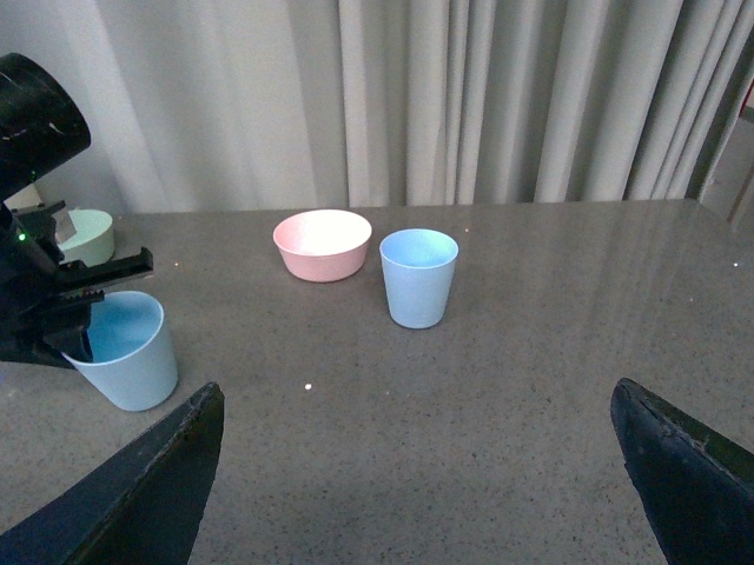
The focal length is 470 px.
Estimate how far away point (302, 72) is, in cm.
62.8
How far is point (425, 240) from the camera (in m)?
0.500
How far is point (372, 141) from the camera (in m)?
0.686
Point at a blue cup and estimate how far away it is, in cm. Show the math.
Pixel: (417, 256)
Edges: (416, 228), (430, 326)
Apparent size = sqrt((430 - 416)^2 + (326 - 228)^2) = 99 px
Physical size ≈ 10.5 cm
Distance from the camera = focal length * physical size / apparent size = 470 * 10.5 / 99 = 49.8 cm
